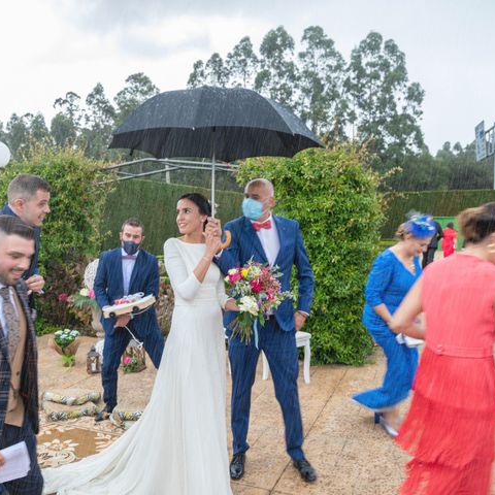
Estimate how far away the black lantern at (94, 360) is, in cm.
646.1
